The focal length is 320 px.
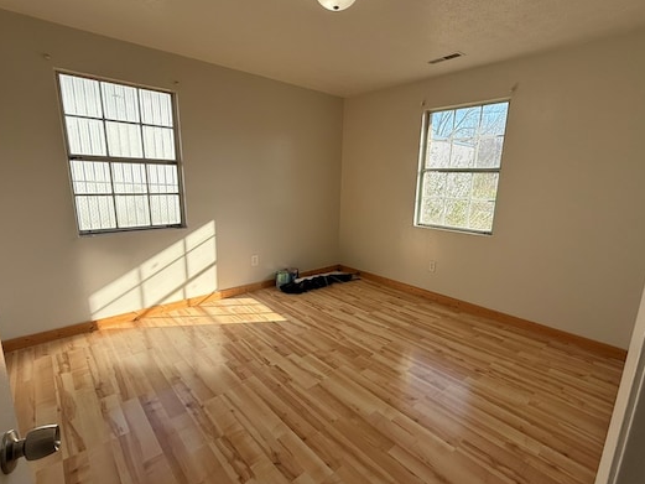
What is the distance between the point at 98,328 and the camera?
290cm

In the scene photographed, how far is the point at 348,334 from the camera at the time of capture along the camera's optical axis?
2.84 meters

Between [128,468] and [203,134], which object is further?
[203,134]

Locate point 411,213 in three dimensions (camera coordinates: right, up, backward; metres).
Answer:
(1.06, 0.33, -3.78)

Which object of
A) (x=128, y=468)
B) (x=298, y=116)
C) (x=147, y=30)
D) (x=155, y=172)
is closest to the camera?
(x=128, y=468)

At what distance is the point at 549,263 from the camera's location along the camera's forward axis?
9.19 ft

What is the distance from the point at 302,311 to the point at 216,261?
3.65ft

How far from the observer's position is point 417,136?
3.62 m

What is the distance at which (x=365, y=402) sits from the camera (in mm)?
1959

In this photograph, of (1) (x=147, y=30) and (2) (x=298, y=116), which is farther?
(2) (x=298, y=116)

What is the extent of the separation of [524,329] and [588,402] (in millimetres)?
1033

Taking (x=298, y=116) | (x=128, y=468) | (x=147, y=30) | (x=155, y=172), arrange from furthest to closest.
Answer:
(x=298, y=116) > (x=155, y=172) > (x=147, y=30) > (x=128, y=468)

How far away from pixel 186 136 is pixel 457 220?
2.89 metres

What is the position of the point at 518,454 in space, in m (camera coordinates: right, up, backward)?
(1.00, -1.09, -1.59)

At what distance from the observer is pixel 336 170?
4.52 m

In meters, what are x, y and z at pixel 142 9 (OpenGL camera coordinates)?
(-1.20, 1.56, -2.23)

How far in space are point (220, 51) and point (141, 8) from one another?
2.57ft

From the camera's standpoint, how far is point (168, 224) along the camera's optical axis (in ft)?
10.6

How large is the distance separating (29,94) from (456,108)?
11.9ft

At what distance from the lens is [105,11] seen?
2267 mm

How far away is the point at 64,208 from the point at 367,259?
325cm

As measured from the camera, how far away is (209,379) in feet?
7.15
